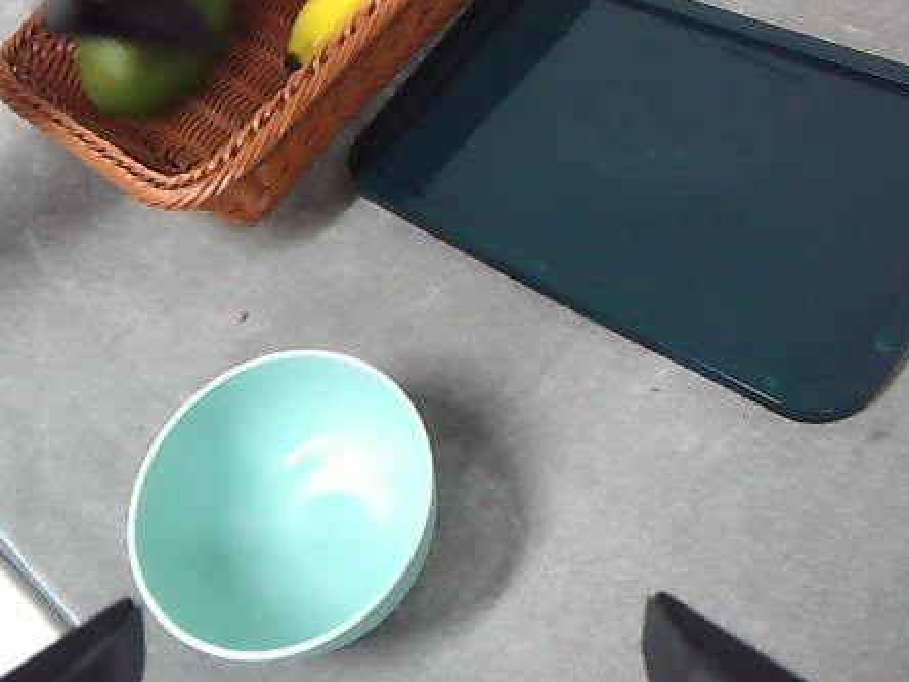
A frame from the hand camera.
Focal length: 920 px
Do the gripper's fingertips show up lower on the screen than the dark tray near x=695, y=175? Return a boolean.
True.

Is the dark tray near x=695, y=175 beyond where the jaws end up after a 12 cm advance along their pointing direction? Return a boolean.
true

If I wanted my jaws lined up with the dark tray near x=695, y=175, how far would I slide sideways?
The lateral shift required before the jaws line up with the dark tray near x=695, y=175 is 13.1 cm to the right.

